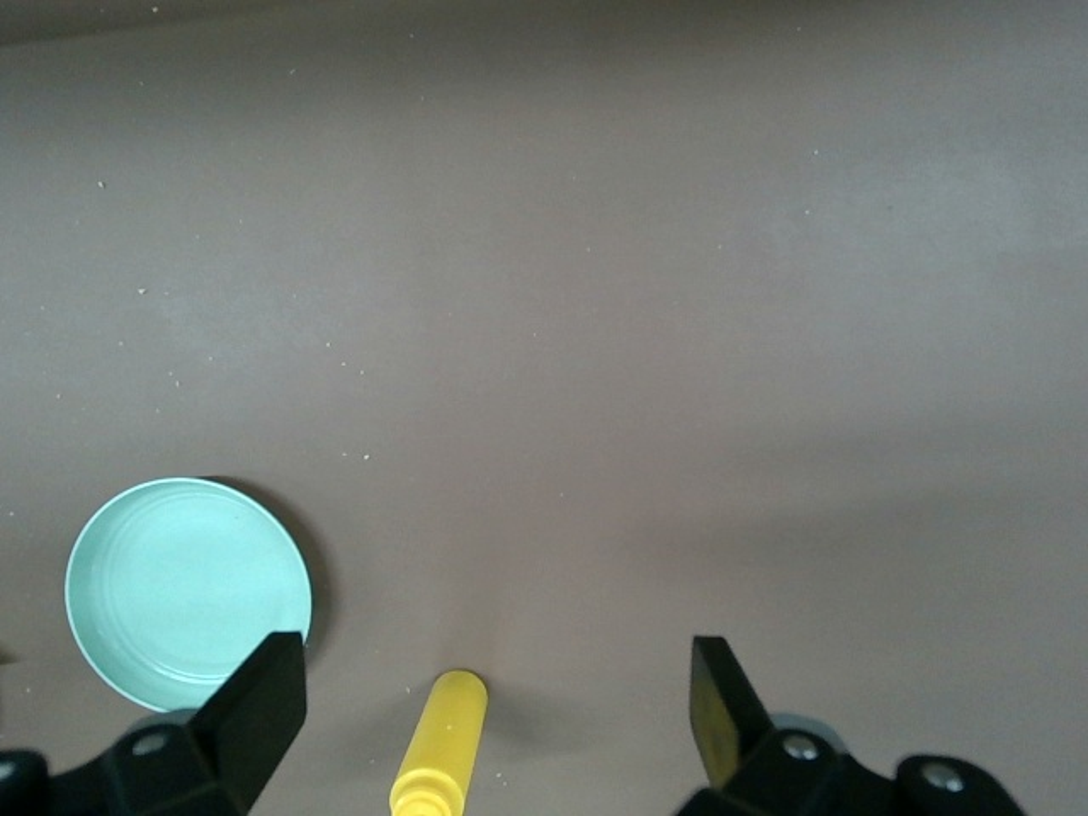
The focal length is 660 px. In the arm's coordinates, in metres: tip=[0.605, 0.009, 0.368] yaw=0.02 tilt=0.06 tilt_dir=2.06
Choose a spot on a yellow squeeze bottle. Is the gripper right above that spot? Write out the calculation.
Yellow squeeze bottle: at (444, 748)
Spot straight below the gripper: (543, 455)
Error right in the image ≈ -0.067 m
Error up in the image ≈ -0.186 m
Image right, in the arm's axes = (cos(yaw), sin(yaw)) = (cos(0.02), sin(0.02)) = (1.000, 0.020)
Image up, in the arm's axes = (-sin(yaw), cos(yaw)) = (-0.020, 1.000)
Move = error right × image right + error up × image up = -0.067 × (1.000, 0.020) + (-0.186) × (-0.020, 1.000) = (-0.063, -0.187) m
Goal = tip + move = (0.605, 0.009) + (-0.063, -0.187) = (0.542, -0.178) m
Length of the move = √((-0.063)² + (-0.187)²) = 0.197 m
Lined up (within 0.02 m)? 0.197 ≥ 0.02, so no
